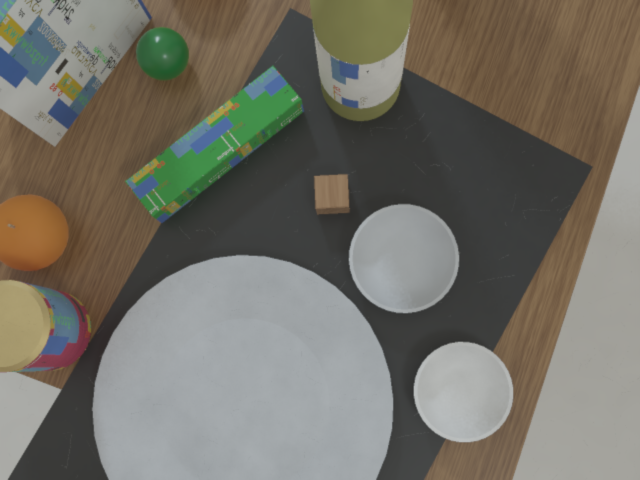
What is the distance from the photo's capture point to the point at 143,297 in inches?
29.25

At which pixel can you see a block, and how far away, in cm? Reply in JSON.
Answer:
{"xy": [331, 194], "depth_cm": 73.8}

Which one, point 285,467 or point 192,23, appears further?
point 192,23

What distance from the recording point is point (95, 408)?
73.0 cm

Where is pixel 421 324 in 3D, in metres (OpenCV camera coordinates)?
(0.093, 0.077, 0.747)

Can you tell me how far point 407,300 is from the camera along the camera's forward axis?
2.419 feet

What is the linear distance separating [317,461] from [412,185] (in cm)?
26.7

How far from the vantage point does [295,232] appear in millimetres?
765

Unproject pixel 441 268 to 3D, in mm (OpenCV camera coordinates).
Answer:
(111, 26, 742)

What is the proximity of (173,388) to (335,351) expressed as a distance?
0.152 meters

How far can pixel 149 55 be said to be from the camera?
749 mm

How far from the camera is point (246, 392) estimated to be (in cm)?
74.1

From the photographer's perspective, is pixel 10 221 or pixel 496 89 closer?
pixel 10 221

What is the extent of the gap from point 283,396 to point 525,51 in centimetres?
39.8

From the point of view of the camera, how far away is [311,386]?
739 millimetres

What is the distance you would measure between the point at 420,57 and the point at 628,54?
197 millimetres

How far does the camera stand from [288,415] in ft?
2.417

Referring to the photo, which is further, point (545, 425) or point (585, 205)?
point (545, 425)

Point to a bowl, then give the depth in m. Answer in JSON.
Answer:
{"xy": [463, 392], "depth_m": 0.732}
